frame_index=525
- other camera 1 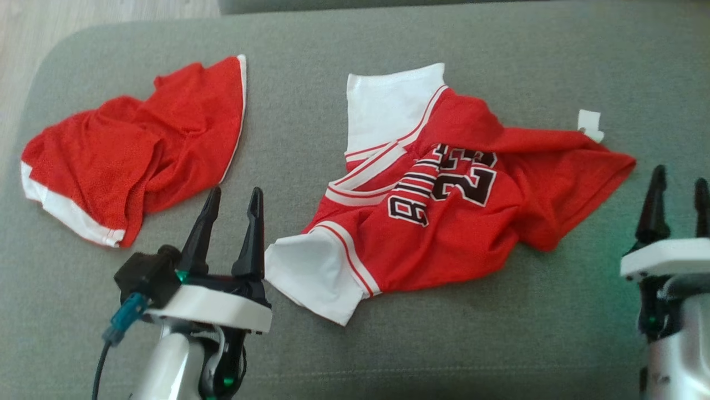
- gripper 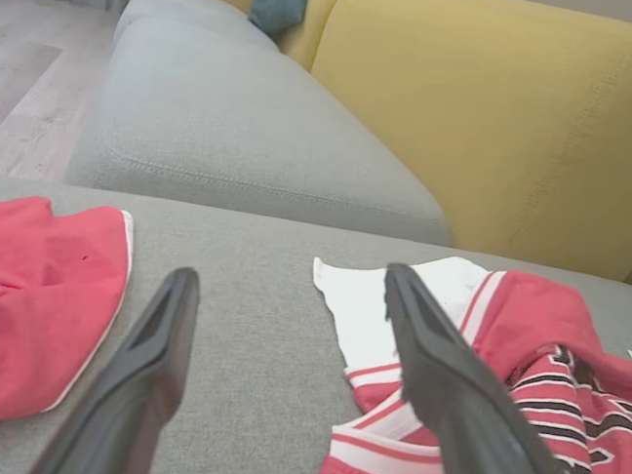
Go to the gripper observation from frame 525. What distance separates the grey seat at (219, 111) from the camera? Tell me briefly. 72.9 cm, roughly.
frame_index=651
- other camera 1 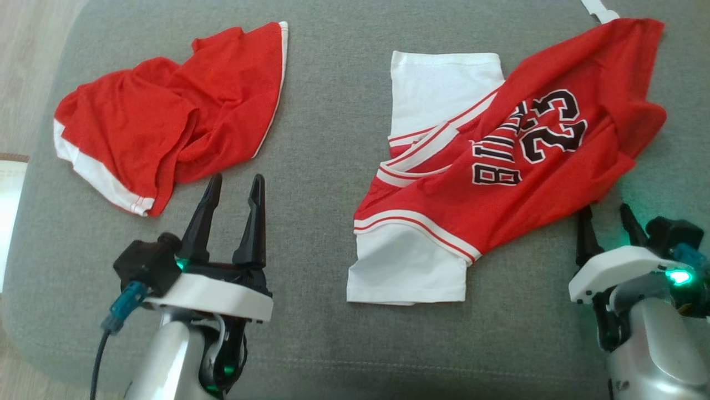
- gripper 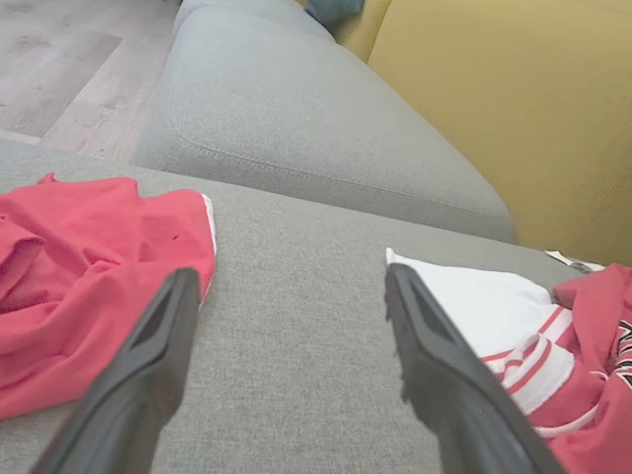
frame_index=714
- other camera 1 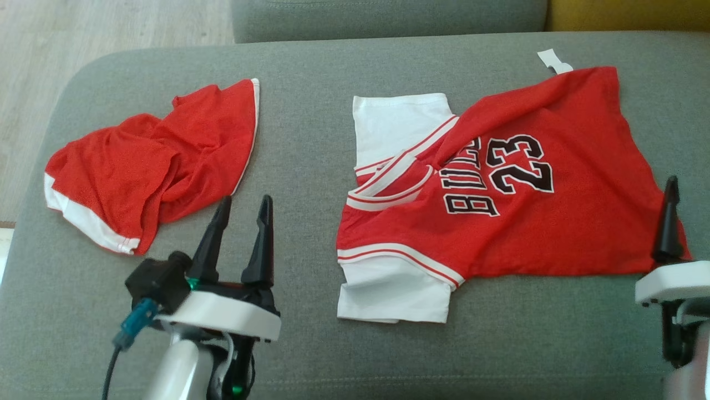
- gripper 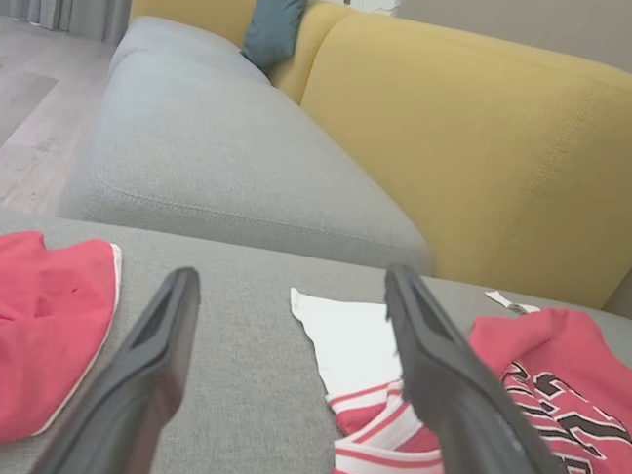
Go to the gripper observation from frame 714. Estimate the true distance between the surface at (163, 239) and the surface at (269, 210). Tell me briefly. The distance is about 24.2 cm.
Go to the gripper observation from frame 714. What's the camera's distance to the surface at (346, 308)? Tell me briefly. Roughly 41.3 cm.
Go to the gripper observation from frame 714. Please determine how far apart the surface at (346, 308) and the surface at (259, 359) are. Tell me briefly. I'd say 11.7 cm.
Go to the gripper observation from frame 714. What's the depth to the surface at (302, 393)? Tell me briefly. I'd say 30.4 cm.
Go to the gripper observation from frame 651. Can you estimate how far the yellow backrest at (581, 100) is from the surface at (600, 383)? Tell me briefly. 58.8 cm
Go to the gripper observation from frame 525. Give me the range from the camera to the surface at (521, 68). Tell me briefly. That's 74.6 cm.
